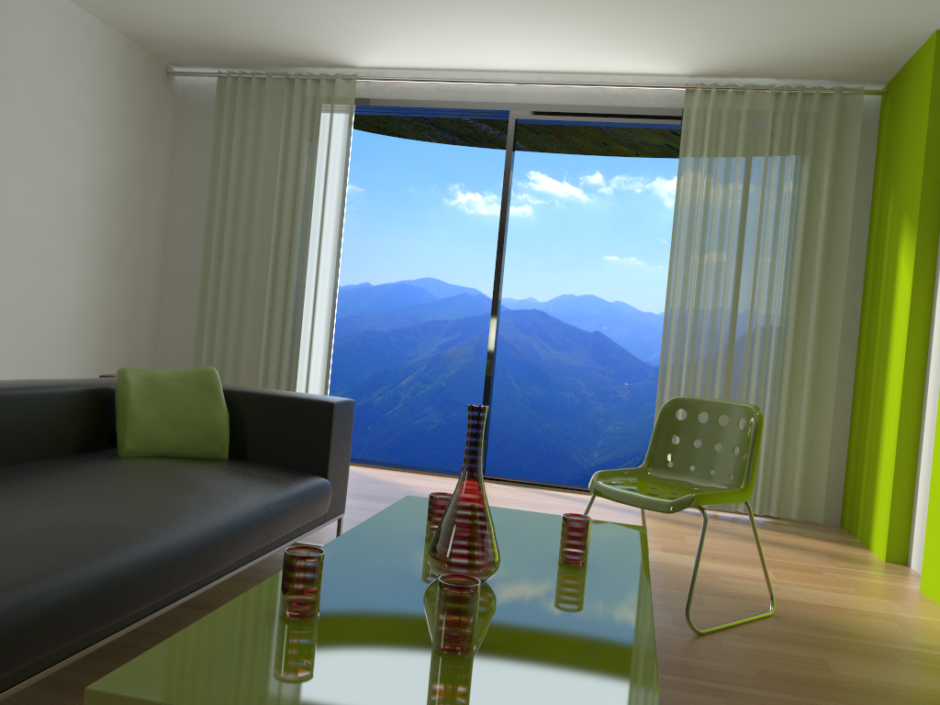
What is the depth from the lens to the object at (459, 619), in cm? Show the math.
Edge pixels: (459, 574), (453, 654)
True size across the view ~ 14.1 cm
Size in pixels = sqrt((459 - 453)**2 + (654 - 574)**2) = 80 px
Focal length ~ 810 px
Distance from the camera = focal length * true size / size in pixels = 810 * 14.1 / 80 = 142.8 cm
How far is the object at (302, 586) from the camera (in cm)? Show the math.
Edge pixels: (305, 543), (297, 619)
True size across the view ~ 14.4 cm
Size in pixels = sqrt((305 - 297)**2 + (619 - 543)**2) = 76 px
Distance from the camera = focal length * true size / size in pixels = 810 * 14.4 / 76 = 153.5 cm
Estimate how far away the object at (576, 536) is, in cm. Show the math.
Edge pixels: (576, 514), (572, 566)
True size across the view ~ 13.5 cm
Size in pixels = sqrt((576 - 572)**2 + (566 - 514)**2) = 52 px
Distance from the camera = focal length * true size / size in pixels = 810 * 13.5 / 52 = 210.3 cm
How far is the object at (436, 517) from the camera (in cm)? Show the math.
Edge pixels: (447, 492), (426, 539)
True size across the view ~ 14.0 cm
Size in pixels = sqrt((447 - 426)**2 + (539 - 492)**2) = 51 px
Distance from the camera = focal length * true size / size in pixels = 810 * 14.0 / 51 = 222.4 cm
